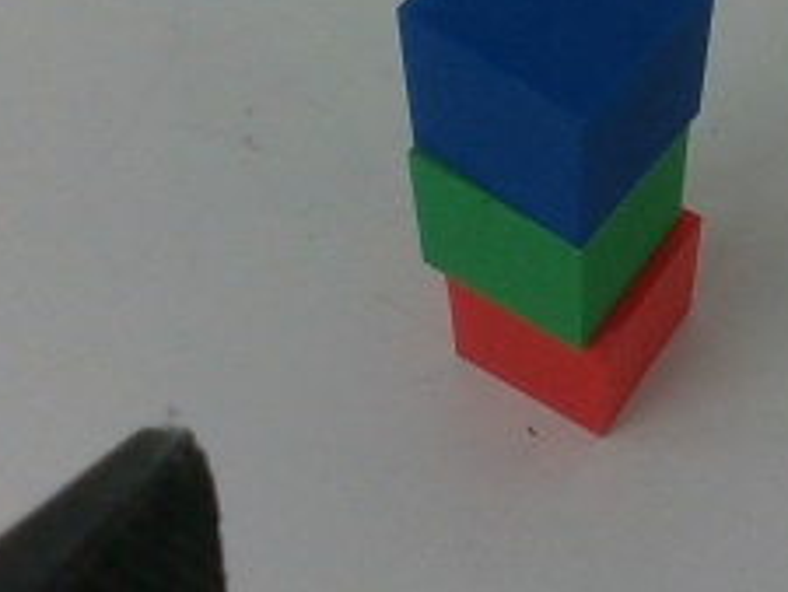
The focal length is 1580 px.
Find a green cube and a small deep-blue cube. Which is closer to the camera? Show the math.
Green cube: pixel (551, 278), depth ≈ 38.1 cm
Small deep-blue cube: pixel (558, 15), depth ≈ 33.7 cm
Comparison: 33.7 < 38.1
Answer: small deep-blue cube
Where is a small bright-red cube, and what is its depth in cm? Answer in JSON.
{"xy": [583, 380], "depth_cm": 42.4}
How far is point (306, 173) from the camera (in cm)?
49.0
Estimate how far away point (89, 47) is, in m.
0.512
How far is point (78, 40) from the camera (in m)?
0.514
